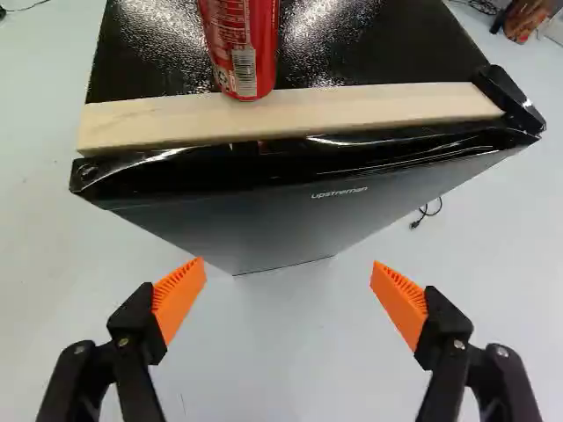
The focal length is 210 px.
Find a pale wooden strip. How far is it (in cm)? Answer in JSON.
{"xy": [352, 109], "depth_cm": 21.3}
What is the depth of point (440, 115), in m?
0.223
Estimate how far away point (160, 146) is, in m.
0.183
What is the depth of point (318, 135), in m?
0.204
